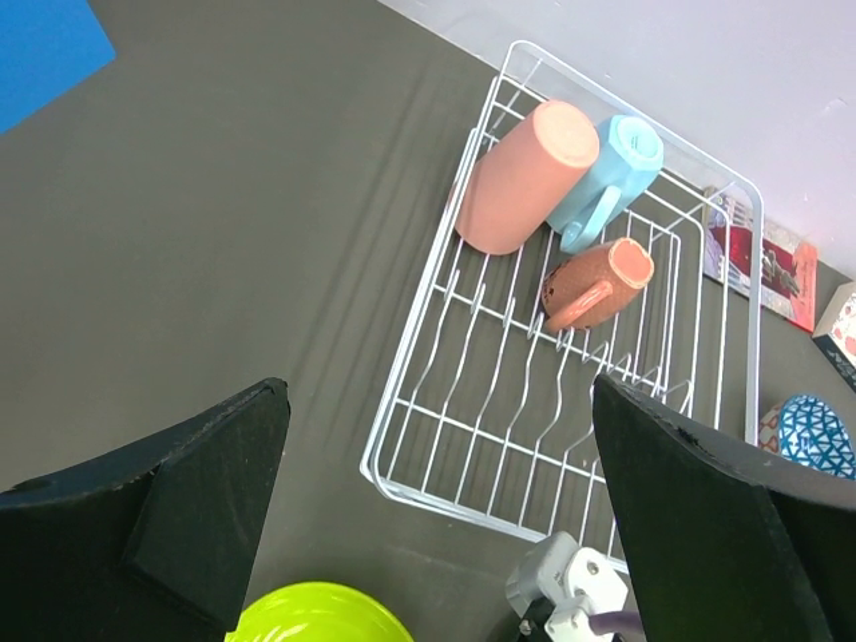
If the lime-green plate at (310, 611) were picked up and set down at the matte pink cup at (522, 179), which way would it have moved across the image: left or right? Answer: Right.
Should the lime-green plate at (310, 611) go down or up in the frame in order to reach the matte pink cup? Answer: Up.
